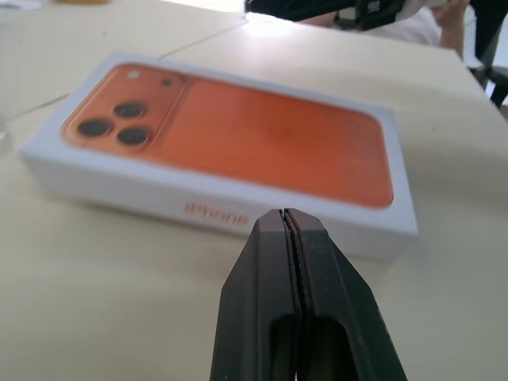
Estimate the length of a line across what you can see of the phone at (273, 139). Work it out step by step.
Physical size ≈ 16.6 cm
Opposite edges: (83, 100), (387, 163)
Size in pixels = √((387 - 83)² + (163 - 100)²) = 310 px
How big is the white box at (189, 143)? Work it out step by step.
Physical size ≈ 18.3 cm
Opposite edges: (52, 114), (408, 190)
Size in pixels = √((408 - 52)² + (190 - 114)²) = 364 px
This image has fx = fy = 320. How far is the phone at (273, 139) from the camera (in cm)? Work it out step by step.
Depth = focal length × physical size / size in pixels = 320 × 16.6 / 310 = 17.1 cm
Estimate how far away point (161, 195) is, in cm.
14.2
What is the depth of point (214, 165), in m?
0.145
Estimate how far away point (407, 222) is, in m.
0.143
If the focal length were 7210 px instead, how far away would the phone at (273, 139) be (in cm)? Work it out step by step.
Depth = focal length × physical size / size in pixels = 7210 × 16.6 / 310 = 386.1 cm
